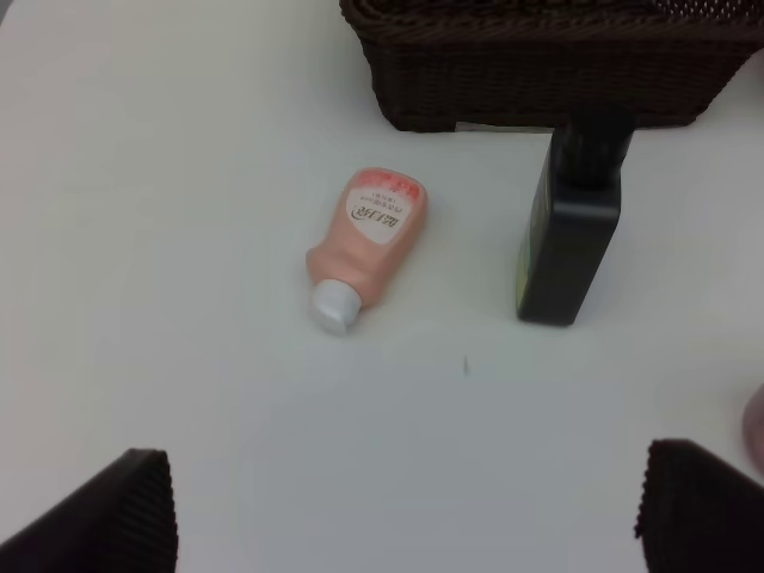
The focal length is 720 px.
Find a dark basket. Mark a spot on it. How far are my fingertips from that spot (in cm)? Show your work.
Where the fingertips would meet: pixel (407, 468), depth ≈ 12.4 cm
Dark basket: pixel (494, 62), depth ≈ 46.9 cm
Ahead = object depth - fingertip depth = 46.9 - 12.4 = 34.5 cm
Right of the fingertips ≈ 6.6 cm
Down from the fingertips ≈ -17.8 cm
Straight-line distance = sqrt(ahead^2 + right^2 + down^2) = sqrt(34.5^2 + 6.6^2 + (-17.8)^2) = 39.4 cm
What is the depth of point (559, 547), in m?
0.361
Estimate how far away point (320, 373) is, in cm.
41.1
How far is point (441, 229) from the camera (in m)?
0.476
